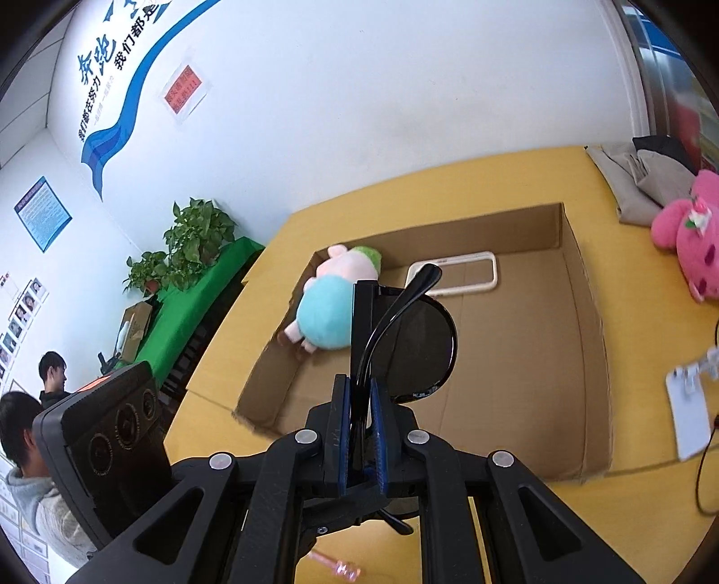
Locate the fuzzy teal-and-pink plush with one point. <332, 309>
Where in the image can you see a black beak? I can't see the black beak here.
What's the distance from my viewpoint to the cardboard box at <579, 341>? 24.3 centimeters.
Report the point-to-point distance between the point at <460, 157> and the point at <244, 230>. 101.0 centimeters.
